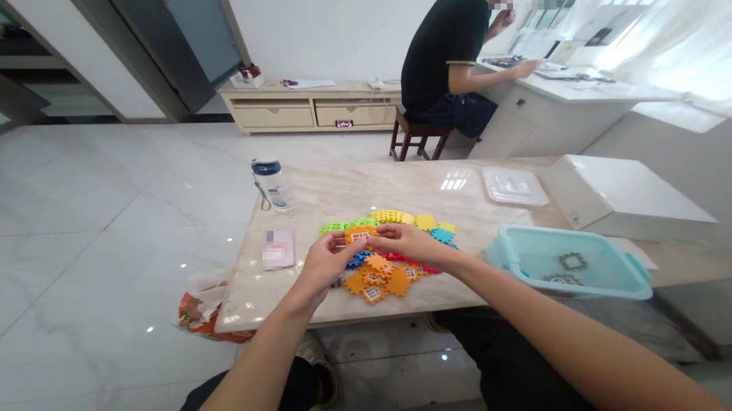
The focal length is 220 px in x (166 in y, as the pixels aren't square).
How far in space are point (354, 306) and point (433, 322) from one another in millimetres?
378

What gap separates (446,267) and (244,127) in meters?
2.047

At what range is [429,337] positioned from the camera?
111.7 cm

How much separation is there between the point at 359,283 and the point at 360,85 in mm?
1831

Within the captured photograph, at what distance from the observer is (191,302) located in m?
0.604

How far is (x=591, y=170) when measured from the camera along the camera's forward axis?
26.91 inches

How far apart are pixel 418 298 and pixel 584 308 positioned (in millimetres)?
985

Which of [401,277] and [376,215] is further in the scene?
[376,215]

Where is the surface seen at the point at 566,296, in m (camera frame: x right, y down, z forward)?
(0.428, 0.258, 0.461)

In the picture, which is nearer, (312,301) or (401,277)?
(312,301)

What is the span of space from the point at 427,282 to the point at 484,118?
1.216m

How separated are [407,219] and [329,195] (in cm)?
27.7

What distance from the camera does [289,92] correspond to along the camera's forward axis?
159.1 cm

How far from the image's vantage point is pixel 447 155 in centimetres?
148.8

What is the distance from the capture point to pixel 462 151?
1479mm

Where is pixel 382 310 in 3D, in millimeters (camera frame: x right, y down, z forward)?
(36, 300, 458)

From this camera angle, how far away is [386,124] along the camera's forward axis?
1.925 metres

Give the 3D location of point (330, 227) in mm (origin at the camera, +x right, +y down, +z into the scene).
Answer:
(-99, 81, 604)

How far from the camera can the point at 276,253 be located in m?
0.531

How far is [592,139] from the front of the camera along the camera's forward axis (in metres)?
1.051
